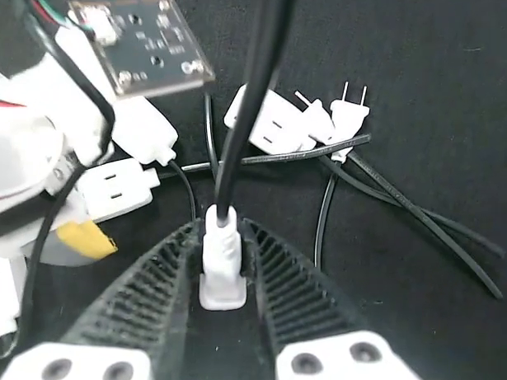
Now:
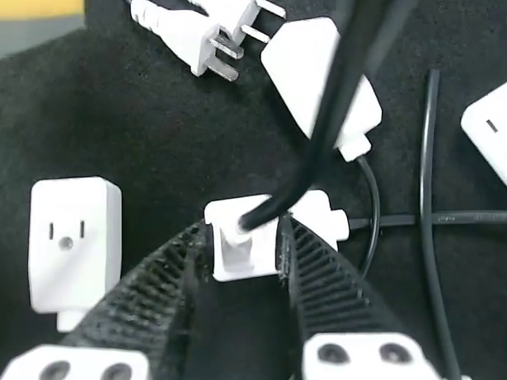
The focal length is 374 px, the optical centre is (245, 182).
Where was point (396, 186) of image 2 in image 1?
[199, 175]
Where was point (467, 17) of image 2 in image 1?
[216, 54]
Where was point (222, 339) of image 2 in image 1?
hidden
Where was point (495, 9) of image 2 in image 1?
[232, 43]
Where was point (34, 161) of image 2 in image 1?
out of view
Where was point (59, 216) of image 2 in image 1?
out of view
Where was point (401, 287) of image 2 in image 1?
hidden
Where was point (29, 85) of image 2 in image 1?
out of view
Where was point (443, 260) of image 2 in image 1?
[242, 211]
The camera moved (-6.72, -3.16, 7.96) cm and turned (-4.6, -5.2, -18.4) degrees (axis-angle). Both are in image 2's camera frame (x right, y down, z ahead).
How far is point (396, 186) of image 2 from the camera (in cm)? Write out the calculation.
Match in image 1: (199, 175)
Lens distortion: small
Corrected for the turn = (199, 175) rotated by (4.6, 5.2, 18.4) degrees = (242, 137)
Shift in x = 242 − 396 = -154 px
Pixels from centre = 242 − 245 = -3 px
Depth = (focal length × move right − pixels from centre × move ahead) ÷ shift = (374 × (-6.72) − (-3) × 7.96) ÷ (-154) = (-2513.28 − (-23.88)) ÷ (-154) = -2489.4 ÷ (-154) = 16.2 cm
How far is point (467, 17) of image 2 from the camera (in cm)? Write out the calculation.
Match in image 1: (216, 54)
Lens distortion: small
Corrected for the turn = (216, 54) rotated by (4.6, 5.2, 18.4) degrees = (297, 22)
Shift in x = 297 − 467 = -170 px
Pixels from centre = 297 − 245 = 52 px
Depth = (focal length × move right − pixels from centre × move ahead) ÷ shift = (374 × (-6.72) − 52 × 7.96) ÷ (-170) = (-2513.28 − 413.92) ÷ (-170) = -2927.2 ÷ (-170) = 17.2 cm
